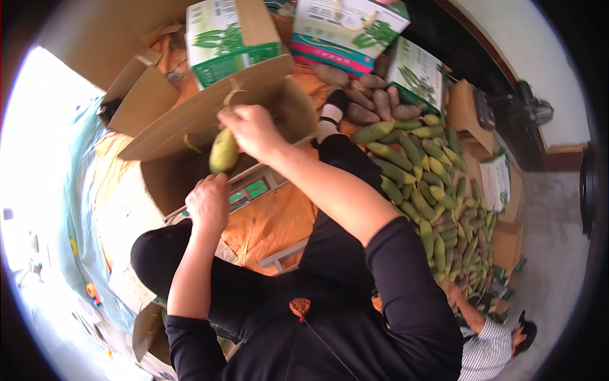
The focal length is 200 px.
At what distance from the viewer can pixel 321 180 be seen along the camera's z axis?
25.3cm

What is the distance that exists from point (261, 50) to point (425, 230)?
3.009 feet

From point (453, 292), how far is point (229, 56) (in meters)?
1.535

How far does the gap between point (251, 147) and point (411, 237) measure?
0.252 m

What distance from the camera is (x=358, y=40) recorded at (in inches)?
21.75

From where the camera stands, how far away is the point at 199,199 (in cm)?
30.3

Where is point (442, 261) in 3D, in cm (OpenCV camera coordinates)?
(74.0, 37.1, 75.1)

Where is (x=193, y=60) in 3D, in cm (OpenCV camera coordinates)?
(-29.3, -35.7, 39.3)

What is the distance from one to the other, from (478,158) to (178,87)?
1.786 metres

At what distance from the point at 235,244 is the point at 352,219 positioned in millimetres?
584

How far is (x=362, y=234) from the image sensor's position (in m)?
0.255

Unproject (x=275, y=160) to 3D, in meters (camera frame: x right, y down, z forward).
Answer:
(-0.031, -0.039, 0.258)

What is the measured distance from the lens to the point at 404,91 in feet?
2.217

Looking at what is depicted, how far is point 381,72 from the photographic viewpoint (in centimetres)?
75.9

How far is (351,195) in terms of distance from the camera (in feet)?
0.804

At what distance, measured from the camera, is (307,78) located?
2.328 feet

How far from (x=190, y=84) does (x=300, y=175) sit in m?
0.842

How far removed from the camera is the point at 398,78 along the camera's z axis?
65.1cm
